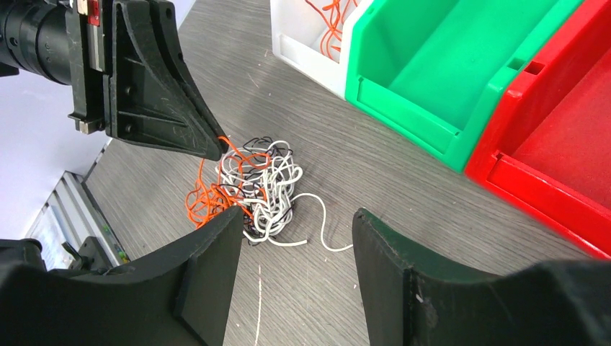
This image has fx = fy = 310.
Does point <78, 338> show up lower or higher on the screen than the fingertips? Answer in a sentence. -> In the photo, point <78, 338> appears lower than the fingertips.
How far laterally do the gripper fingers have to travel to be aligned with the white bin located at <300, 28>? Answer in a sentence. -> Measured sideways from the fingers, the position of the white bin located at <300, 28> is 2 mm to the right.
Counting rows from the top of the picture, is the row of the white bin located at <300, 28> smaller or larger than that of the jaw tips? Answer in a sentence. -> The row number is smaller for the white bin located at <300, 28>.
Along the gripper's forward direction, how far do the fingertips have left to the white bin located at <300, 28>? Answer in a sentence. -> The remaining forward travel before the fingers are even with the white bin located at <300, 28> is 261 mm.
